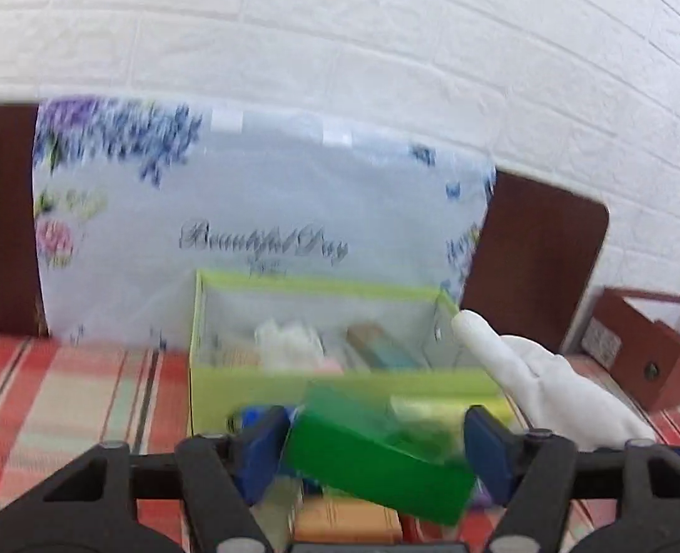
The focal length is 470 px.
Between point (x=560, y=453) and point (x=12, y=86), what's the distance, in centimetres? 52.0
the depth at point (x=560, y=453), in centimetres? 8.4
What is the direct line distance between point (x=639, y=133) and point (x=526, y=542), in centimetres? 67.7
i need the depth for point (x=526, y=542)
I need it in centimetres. 5.7
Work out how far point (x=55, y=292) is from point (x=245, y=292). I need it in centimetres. 21.4
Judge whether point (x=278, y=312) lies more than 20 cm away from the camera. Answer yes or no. yes
